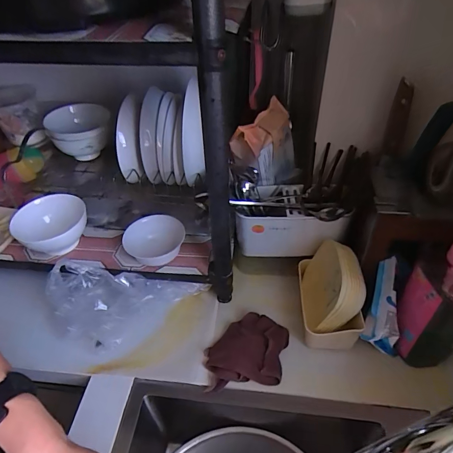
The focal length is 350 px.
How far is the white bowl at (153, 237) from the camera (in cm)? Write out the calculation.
Endpoints: (122, 238), (184, 238)
Actual size ≈ 11.3 cm
Apparent size = 184 − 122 = 62 px
Depth = focal length × actual size ÷ apparent size = 350 × 11.3 ÷ 62 = 63.8 cm
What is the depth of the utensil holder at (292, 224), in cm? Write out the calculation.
Endpoints: (235, 219), (351, 216)
Actual size ≈ 21.4 cm
Apparent size = √((351 − 235)² + (219 − 216)²) = 116 px
Depth = focal length × actual size ÷ apparent size = 350 × 21.4 ÷ 116 = 64.6 cm
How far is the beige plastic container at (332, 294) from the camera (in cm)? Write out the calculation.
Endpoints: (328, 240), (337, 350)
Actual size ≈ 18.5 cm
Apparent size = √((337 − 328)² + (350 − 240)²) = 110 px
Depth = focal length × actual size ÷ apparent size = 350 × 18.5 ÷ 110 = 58.9 cm
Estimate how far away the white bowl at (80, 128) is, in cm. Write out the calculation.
Endpoints: (42, 124), (109, 124)
Actual size ≈ 14.8 cm
Apparent size = 109 − 42 = 67 px
Depth = focal length × actual size ÷ apparent size = 350 × 14.8 ÷ 67 = 77.3 cm
